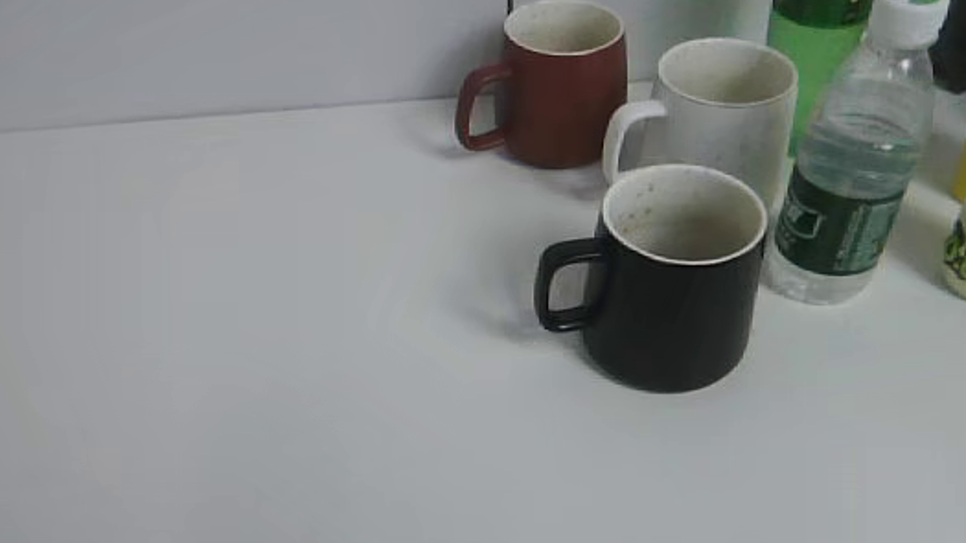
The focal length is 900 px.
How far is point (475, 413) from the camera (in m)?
0.465
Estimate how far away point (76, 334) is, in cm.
51.1
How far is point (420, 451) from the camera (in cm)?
44.7
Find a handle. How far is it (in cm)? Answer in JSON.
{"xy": [481, 78], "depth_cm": 58.0}
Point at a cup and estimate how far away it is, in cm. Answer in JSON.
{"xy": [661, 317], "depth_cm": 44.3}
